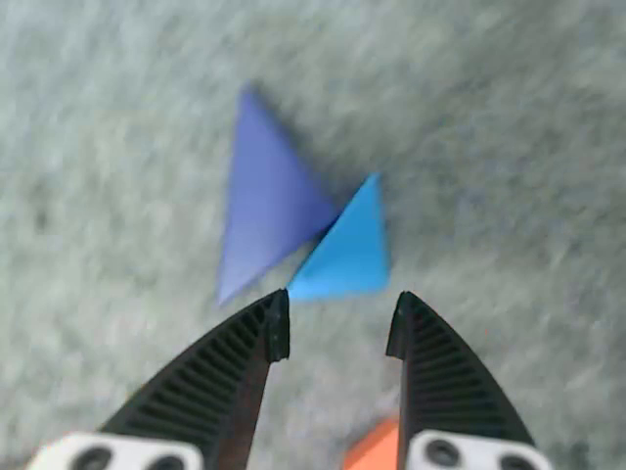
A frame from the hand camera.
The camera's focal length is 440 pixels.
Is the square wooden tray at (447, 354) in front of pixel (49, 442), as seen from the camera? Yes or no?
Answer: Not in frame
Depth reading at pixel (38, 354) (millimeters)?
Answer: 160
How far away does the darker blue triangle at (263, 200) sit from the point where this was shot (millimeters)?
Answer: 135
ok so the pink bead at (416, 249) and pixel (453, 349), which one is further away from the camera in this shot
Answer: Pink bead not visible
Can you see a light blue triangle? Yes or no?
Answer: Yes
